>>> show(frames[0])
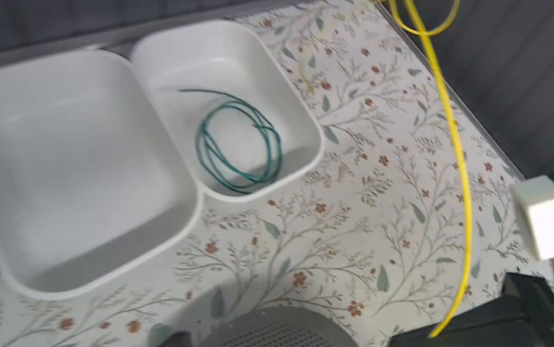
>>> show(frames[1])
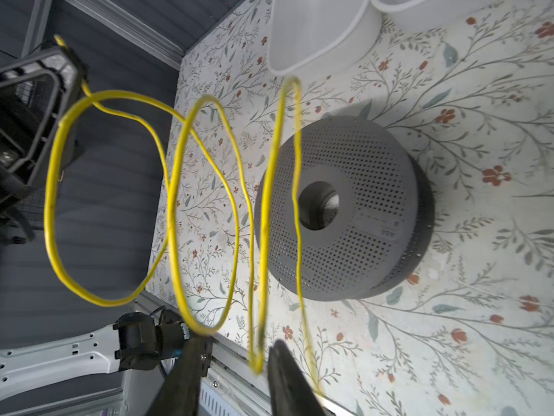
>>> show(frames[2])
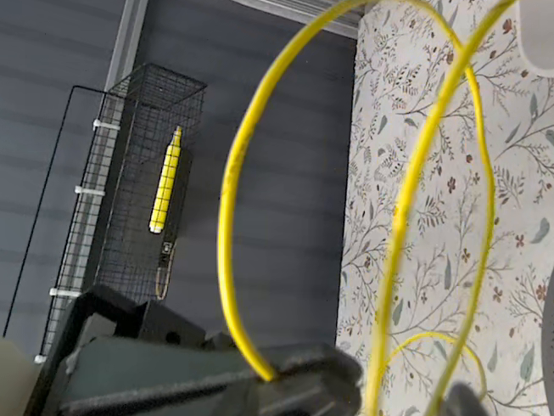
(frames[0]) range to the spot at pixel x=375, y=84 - 26 in.
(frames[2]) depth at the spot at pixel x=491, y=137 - 23 in.
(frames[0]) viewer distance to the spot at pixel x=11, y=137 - 21 in.
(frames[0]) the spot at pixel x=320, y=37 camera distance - 27 in.
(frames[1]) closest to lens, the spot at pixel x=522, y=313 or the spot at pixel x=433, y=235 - The spot at pixel x=522, y=313.
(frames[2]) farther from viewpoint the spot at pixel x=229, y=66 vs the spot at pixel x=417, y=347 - The spot at pixel x=229, y=66.
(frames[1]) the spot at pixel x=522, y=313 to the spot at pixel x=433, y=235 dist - 3 in.
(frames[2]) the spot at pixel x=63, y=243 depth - 32 in.
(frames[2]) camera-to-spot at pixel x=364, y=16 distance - 39 in.
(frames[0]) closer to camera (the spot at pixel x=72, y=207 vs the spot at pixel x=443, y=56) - The spot at pixel x=72, y=207.
